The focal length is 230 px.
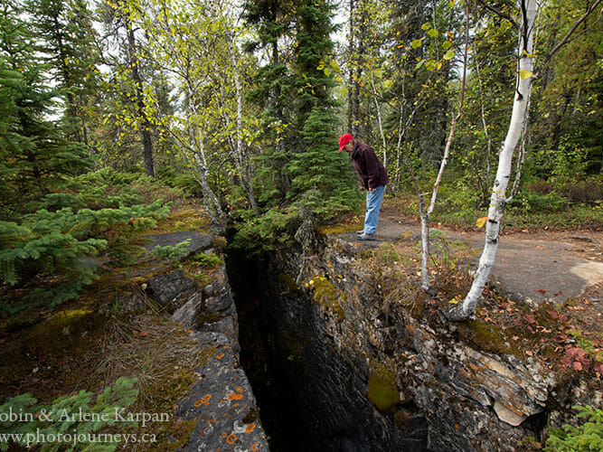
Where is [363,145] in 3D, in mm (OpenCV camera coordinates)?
(1425, -1841, 5269)

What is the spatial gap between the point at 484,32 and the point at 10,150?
28.2ft

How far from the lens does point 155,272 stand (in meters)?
4.07

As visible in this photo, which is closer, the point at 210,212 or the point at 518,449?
the point at 518,449

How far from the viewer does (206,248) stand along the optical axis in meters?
5.70

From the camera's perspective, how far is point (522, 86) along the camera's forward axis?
2459 mm

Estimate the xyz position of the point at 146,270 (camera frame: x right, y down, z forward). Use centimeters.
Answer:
(-270, 78, 407)

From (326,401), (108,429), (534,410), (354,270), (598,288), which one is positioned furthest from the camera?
(326,401)

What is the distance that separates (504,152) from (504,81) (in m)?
8.50

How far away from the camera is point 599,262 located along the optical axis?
4140 mm

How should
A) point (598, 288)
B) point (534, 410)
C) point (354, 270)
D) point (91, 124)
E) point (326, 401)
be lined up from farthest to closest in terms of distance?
point (91, 124) > point (326, 401) > point (354, 270) > point (598, 288) > point (534, 410)

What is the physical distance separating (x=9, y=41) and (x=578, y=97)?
14233 millimetres

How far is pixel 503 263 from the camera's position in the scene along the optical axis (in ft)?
14.4

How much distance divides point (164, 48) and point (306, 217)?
6.08 m

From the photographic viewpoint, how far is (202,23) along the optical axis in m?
6.83

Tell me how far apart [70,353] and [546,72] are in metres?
15.1

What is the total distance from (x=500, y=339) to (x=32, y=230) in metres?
5.47

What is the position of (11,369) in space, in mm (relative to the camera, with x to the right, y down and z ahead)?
(-2960, 1462, 2401)

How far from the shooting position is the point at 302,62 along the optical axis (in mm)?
8682

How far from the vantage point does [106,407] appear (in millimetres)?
1800

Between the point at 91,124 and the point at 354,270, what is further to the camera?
the point at 91,124

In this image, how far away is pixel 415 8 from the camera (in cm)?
985

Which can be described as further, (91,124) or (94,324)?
(91,124)
